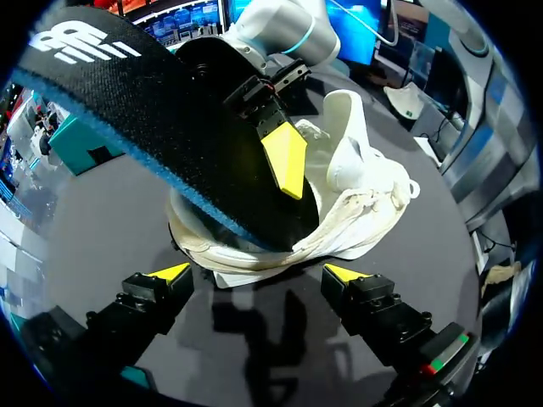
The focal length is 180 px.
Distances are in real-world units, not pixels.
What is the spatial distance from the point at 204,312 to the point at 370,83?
11.494ft

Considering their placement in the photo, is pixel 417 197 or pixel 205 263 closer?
pixel 205 263

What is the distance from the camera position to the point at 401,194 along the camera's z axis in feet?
0.51

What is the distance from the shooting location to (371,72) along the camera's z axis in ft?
7.62

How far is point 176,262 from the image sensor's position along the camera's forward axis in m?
0.19

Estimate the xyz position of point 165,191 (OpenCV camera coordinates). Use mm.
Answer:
(-151, -18, 241)

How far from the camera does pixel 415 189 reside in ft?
0.50

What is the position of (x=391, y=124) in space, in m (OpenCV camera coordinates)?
(0.323, -0.203, 0.346)

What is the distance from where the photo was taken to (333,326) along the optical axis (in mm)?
152

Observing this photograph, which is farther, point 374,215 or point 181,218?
point 374,215

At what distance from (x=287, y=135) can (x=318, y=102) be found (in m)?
0.36

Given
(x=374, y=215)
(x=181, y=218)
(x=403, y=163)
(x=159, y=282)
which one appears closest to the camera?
(x=159, y=282)

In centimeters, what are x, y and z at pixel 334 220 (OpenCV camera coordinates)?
(4.7, 1.1, 11.6)

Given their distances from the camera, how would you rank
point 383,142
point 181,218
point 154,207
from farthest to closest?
point 383,142, point 154,207, point 181,218

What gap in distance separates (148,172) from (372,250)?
366mm

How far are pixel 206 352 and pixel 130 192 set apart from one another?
0.26 meters

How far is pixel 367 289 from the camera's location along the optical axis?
0.06m

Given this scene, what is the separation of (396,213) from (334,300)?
0.15 m

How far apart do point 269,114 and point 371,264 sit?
0.20 metres

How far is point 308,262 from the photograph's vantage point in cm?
19.1

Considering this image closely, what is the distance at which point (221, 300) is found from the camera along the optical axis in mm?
169

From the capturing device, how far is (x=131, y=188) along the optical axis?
9.62 inches

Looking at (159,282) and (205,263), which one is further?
(205,263)
